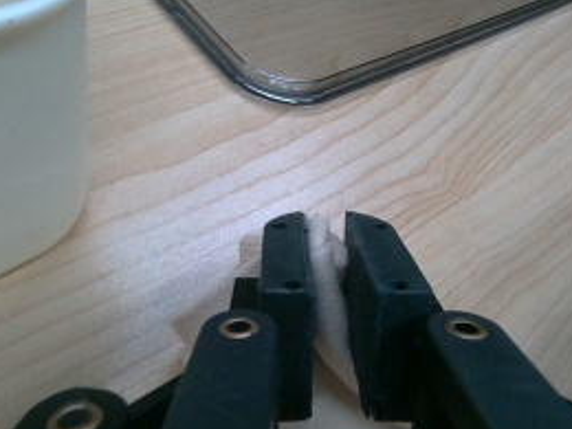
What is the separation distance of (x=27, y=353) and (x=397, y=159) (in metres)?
0.142

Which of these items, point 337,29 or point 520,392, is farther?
point 337,29

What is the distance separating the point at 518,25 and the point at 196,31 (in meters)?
0.196

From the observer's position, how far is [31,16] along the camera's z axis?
0.071 m

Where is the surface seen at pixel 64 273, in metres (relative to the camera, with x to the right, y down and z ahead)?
(-0.060, 0.016, 0.128)

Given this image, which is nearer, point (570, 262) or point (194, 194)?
point (194, 194)

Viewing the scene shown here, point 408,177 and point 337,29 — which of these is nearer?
point 408,177

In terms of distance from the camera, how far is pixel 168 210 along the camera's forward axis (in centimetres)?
14.9

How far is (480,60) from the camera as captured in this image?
0.821 feet

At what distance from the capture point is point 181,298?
134mm

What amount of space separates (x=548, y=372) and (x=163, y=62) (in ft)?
0.573

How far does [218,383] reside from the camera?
0.195ft

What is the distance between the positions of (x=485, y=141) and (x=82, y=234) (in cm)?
16.9

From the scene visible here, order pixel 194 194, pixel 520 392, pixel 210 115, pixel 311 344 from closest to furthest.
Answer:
pixel 520 392 < pixel 311 344 < pixel 194 194 < pixel 210 115

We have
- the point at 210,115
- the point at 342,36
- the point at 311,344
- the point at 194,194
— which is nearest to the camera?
the point at 311,344

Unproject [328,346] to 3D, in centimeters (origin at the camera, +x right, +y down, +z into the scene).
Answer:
(0.9, 2.7, 9.7)

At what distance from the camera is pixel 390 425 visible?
5.06 inches

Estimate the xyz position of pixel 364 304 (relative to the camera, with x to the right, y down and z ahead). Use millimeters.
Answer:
(14, 16, 84)

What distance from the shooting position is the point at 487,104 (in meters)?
0.229

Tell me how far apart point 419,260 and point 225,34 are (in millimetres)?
123

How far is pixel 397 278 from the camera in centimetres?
8.0

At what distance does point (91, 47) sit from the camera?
17.9 cm

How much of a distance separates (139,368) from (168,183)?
2.36 inches
